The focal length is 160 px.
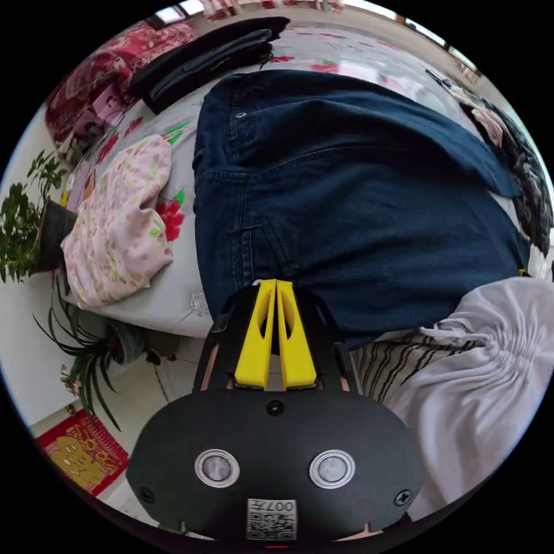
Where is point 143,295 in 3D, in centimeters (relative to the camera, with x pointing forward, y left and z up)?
(26.3, 27.8, -2.8)

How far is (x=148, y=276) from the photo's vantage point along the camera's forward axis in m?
0.230

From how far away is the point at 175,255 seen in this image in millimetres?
254

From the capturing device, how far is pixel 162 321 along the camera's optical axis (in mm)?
272

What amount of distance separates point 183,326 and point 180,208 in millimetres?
225

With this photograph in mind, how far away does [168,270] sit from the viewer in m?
0.254

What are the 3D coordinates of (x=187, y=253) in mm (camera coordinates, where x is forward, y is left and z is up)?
(253, 157, 48)

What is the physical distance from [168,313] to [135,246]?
137 mm

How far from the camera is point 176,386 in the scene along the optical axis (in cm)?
135.1

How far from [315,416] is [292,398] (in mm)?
11

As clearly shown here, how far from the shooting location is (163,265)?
0.801 feet

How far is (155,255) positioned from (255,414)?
0.283 metres

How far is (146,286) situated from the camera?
24.4 cm

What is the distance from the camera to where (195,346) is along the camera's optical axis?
4.427 ft

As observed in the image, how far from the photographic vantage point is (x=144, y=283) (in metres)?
0.232

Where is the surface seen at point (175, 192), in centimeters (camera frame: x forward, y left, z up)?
(26.1, 21.1, 18.1)

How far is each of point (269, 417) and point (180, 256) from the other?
285 mm

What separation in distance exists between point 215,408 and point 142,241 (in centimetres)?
28.3
